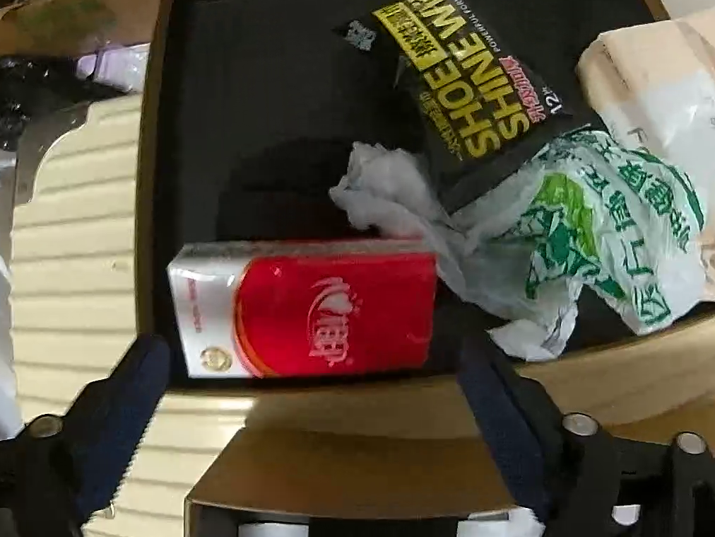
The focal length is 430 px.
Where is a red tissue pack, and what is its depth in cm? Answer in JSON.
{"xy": [309, 309], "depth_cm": 15.0}
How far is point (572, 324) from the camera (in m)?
0.16
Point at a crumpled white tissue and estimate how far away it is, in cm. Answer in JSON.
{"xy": [380, 185], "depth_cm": 17.5}
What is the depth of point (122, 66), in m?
0.41
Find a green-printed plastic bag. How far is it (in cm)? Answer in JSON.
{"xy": [606, 228], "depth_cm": 13.5}
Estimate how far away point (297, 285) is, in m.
0.15
